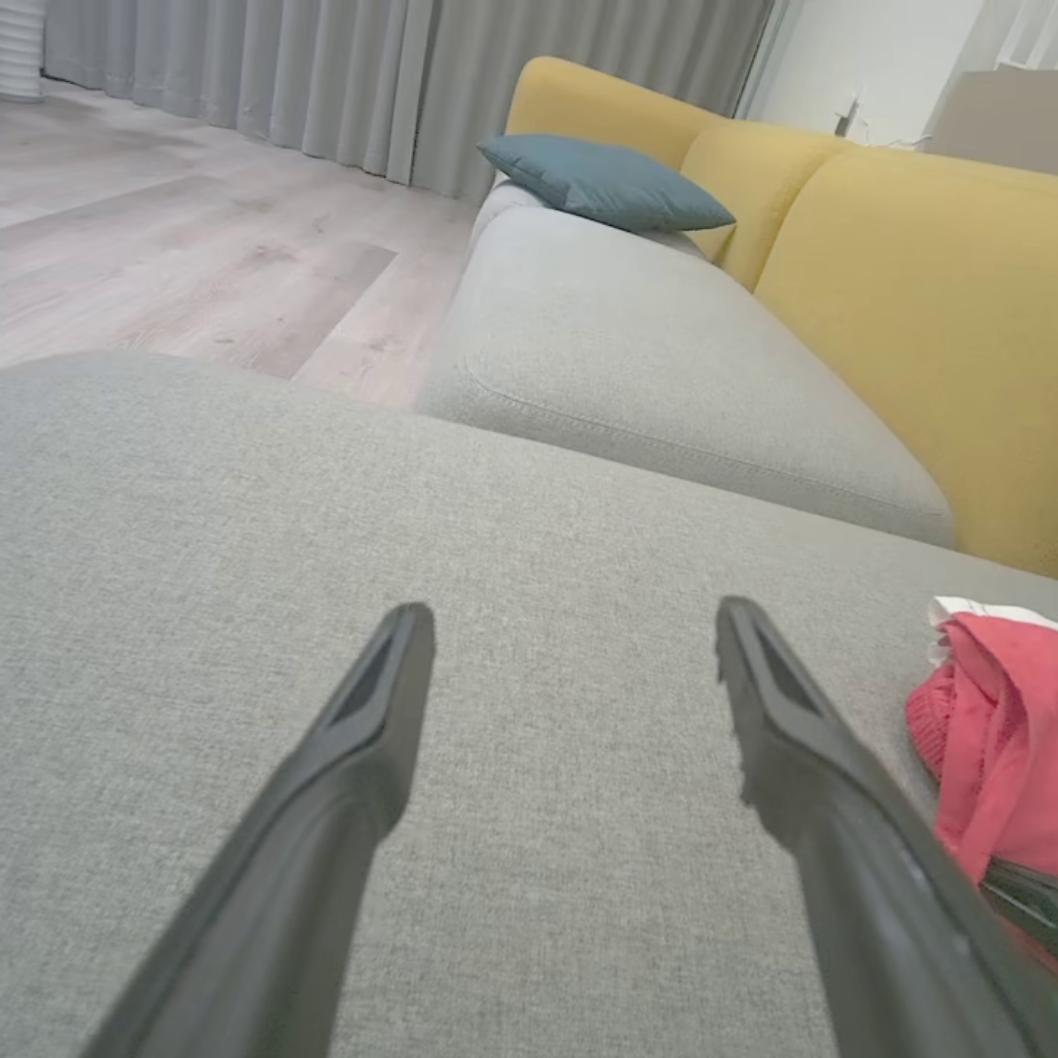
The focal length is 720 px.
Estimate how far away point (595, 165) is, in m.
1.656
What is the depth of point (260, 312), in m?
1.531
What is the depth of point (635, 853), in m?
0.223
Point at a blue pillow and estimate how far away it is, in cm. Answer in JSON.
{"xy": [598, 178], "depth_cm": 160.1}
